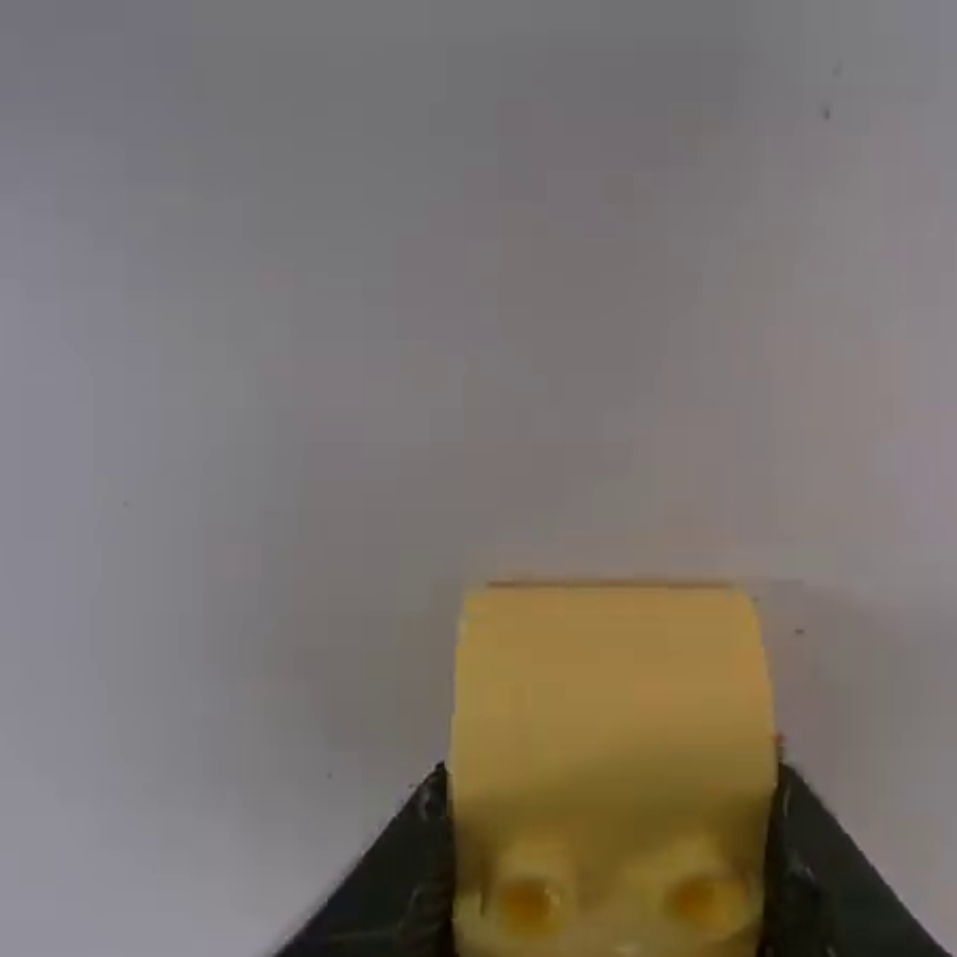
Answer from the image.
Which direction and how far sideways to align the fingertips with the pale yellow block?

right by 0.3 cm

